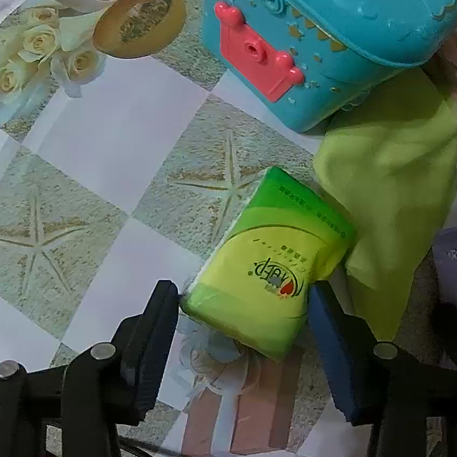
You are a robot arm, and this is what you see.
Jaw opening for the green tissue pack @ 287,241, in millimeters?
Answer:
About 36mm, judging by the image.
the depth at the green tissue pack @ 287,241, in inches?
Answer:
4.7in, roughly.
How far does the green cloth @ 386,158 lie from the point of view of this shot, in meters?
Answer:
The camera is 0.148m from the green cloth @ 386,158.
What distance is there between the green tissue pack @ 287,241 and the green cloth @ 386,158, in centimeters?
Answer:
Best guess: 7.1cm.
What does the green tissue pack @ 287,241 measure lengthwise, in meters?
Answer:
That's around 0.062m.
